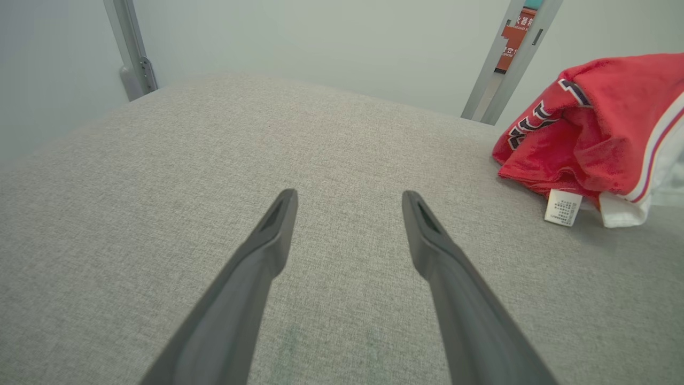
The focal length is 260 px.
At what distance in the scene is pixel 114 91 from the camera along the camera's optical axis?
0.670 metres

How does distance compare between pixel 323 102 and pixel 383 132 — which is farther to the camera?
pixel 323 102

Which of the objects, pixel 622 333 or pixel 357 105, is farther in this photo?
pixel 357 105

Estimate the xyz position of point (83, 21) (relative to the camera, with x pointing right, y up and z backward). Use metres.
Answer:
(-0.584, 0.367, -0.552)

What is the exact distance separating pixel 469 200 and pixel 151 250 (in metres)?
0.266

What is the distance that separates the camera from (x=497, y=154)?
12.03 inches

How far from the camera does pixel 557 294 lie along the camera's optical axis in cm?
18.6

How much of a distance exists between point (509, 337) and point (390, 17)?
707mm

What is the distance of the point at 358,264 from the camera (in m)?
0.187

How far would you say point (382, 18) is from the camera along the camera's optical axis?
2.017ft

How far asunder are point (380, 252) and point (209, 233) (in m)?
0.128

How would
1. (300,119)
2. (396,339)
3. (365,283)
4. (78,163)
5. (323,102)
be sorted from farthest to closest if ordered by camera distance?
(323,102), (300,119), (78,163), (365,283), (396,339)

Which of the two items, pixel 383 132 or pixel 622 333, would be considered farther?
pixel 383 132

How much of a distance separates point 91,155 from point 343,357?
28.8 centimetres

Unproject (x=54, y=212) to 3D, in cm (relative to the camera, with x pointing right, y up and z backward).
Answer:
(-22.2, -2.2, -19.0)

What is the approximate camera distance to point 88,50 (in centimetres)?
58.0

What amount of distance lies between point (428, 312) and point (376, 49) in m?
0.650

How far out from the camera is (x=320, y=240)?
0.649 ft

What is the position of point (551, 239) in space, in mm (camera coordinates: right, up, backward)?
(185, -49, -224)

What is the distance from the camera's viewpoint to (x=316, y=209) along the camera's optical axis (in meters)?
0.218

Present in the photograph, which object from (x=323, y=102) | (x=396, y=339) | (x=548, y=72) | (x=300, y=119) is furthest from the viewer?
(x=548, y=72)

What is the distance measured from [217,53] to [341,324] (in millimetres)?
823

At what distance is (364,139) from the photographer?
307 millimetres
